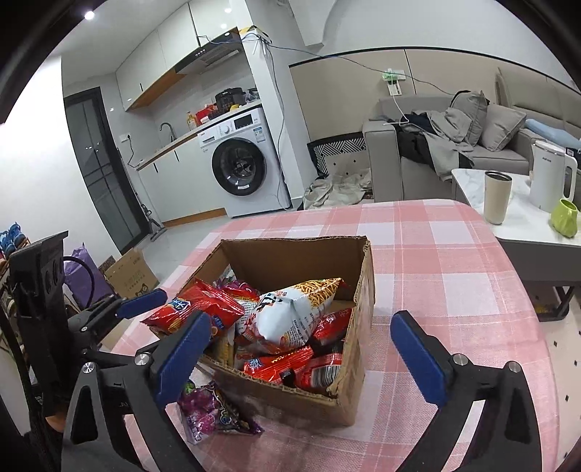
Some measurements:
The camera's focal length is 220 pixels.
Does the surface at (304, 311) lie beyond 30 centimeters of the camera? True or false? false
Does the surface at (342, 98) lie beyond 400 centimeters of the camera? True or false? false
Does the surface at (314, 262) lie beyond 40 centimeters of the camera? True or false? false
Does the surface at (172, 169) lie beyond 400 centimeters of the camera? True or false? false
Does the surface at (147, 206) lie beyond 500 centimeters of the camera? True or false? false
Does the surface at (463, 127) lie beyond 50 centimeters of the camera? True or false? true
